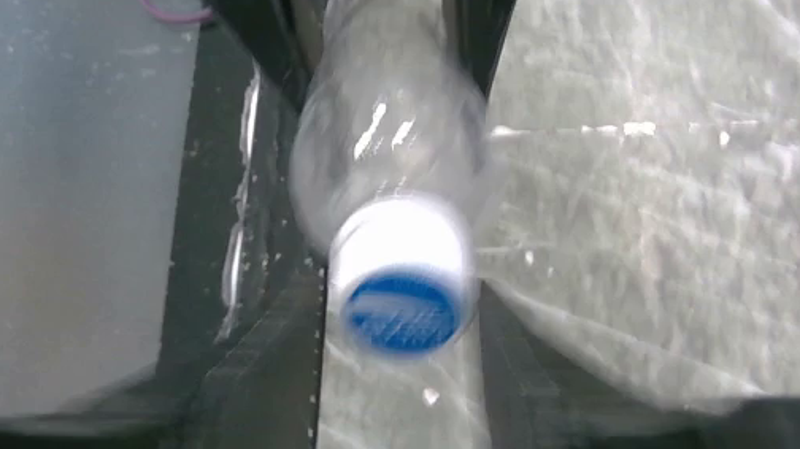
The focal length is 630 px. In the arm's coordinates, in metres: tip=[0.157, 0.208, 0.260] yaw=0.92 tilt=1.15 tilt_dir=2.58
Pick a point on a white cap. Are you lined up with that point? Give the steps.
White cap: at (400, 253)
Spot straight below the gripper: (392, 294)
Offset right in the picture ≈ 0.008 m
Offset up in the picture ≈ 0.005 m
Picture right, in the arm's axes = (cos(yaw), sin(yaw)) = (cos(0.92), sin(0.92)) = (0.606, 0.796)
Picture up, in the arm's axes = (-sin(yaw), cos(yaw)) = (-0.796, 0.606)
Move = offset right × picture right + offset up × picture up = 0.008 × (0.606, 0.796) + 0.005 × (-0.796, 0.606) = (0.001, 0.009) m
New position = tip + move = (0.157, 0.208) + (0.001, 0.009) = (0.158, 0.217) m
Length of the move = √(0.001² + 0.009²) = 0.009 m
Lined up (within 0.02 m)? 0.009 < 0.02, so yes
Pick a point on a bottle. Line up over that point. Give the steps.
Bottle: at (391, 172)
Spot straight below the gripper: (392, 294)
Offset right in the picture ≈ 0.002 m
Offset up in the picture ≈ 0.027 m
Picture right, in the arm's axes = (cos(yaw), sin(yaw)) = (cos(0.92), sin(0.92)) = (0.606, 0.796)
Picture up, in the arm's axes = (-sin(yaw), cos(yaw)) = (-0.796, 0.606)
Move = offset right × picture right + offset up × picture up = 0.002 × (0.606, 0.796) + 0.027 × (-0.796, 0.606) = (-0.020, 0.018) m
New position = tip + move = (0.157, 0.208) + (-0.020, 0.018) = (0.137, 0.226) m
Length of the move = √((-0.020)² + 0.018²) = 0.027 m
Lined up to begin with (within 0.02 m)? 0.027 ≥ 0.02, so no
